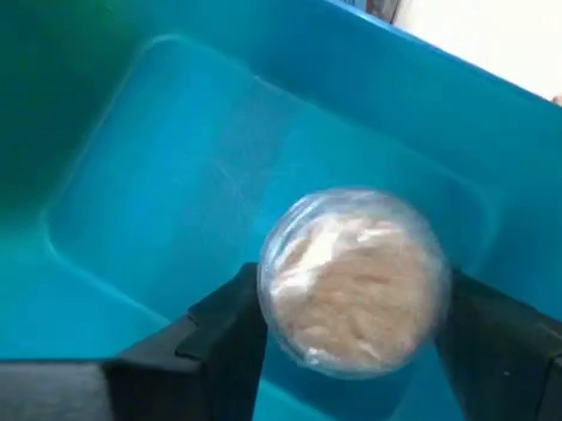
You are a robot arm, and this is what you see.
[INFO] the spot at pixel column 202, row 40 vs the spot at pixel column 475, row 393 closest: spot at pixel column 475, row 393
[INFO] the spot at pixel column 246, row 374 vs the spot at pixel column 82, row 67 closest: spot at pixel column 246, row 374
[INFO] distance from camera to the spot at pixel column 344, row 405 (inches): 6
